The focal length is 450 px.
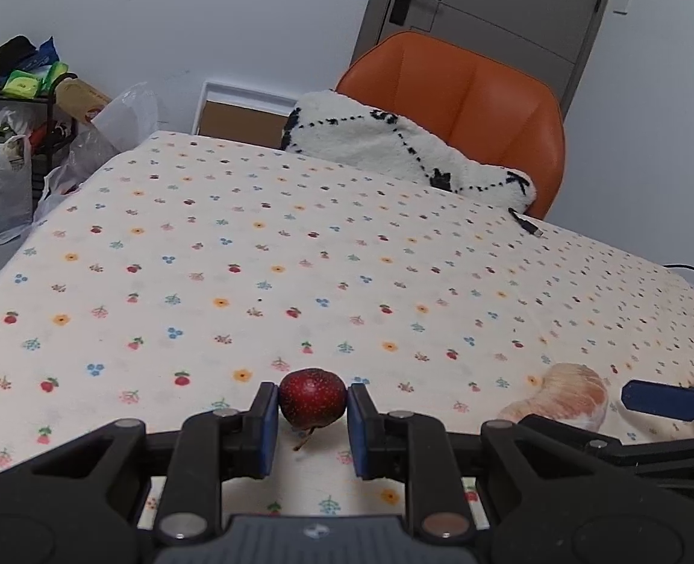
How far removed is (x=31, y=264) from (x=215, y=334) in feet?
0.359

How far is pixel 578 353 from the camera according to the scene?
27.7cm

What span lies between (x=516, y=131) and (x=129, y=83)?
52.50 inches

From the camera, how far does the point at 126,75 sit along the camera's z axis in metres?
1.368

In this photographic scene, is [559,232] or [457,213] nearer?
[457,213]

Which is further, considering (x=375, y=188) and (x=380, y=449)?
(x=375, y=188)

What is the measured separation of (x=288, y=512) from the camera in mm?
139

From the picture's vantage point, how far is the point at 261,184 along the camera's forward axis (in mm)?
343

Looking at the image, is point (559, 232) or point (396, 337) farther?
point (559, 232)

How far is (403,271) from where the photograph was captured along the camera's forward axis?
295 millimetres

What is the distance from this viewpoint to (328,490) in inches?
5.97

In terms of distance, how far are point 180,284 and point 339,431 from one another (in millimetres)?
111

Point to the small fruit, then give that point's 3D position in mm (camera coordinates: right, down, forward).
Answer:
(312, 394), at (-11, 37, 143)

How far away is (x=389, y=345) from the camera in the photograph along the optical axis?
0.750 ft

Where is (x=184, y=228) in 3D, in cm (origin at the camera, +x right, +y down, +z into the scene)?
(-9.9, -3.3, 26.2)

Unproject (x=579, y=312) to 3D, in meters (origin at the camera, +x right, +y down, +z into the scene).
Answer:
(0.189, 0.024, 0.328)

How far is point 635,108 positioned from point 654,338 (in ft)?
4.123

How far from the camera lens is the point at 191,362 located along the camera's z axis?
0.181m
